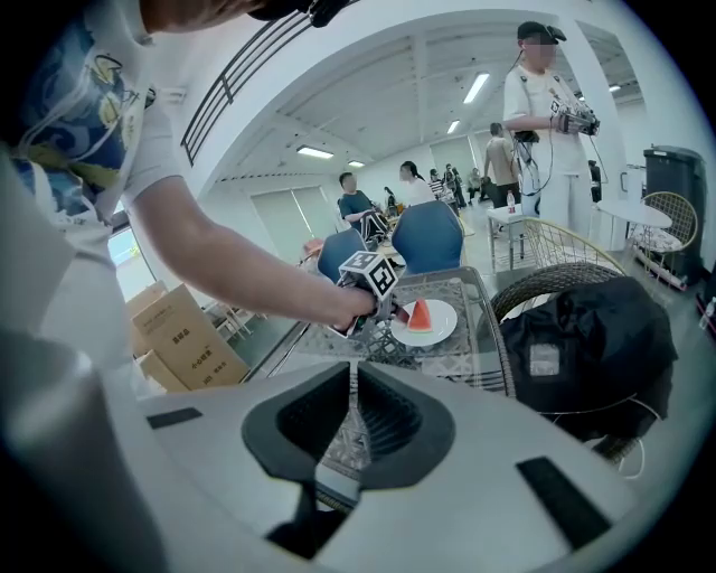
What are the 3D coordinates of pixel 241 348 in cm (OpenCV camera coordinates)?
(-160.6, 91.7, 199.1)

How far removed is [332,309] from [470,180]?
7228 millimetres

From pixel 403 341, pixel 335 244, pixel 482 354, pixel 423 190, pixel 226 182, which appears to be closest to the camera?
pixel 482 354

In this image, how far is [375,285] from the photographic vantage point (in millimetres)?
294

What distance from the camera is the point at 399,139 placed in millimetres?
4278

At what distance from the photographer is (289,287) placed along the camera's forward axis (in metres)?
0.222

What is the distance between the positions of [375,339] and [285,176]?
5.594 metres

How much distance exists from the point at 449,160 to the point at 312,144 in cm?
482.1

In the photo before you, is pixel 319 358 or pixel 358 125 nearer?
pixel 319 358

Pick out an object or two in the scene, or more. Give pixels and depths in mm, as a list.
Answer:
- plate (444, 328): 335 mm

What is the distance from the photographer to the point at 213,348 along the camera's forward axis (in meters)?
1.252

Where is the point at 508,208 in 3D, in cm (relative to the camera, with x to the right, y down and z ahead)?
(141.9, -69.3, 119.8)

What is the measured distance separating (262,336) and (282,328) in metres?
0.335

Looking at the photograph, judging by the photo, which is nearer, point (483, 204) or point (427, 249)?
point (427, 249)

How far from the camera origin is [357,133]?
3246mm

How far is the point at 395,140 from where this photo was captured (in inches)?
168.27

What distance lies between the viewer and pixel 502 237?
8.136ft

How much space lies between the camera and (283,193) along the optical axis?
436.8 cm
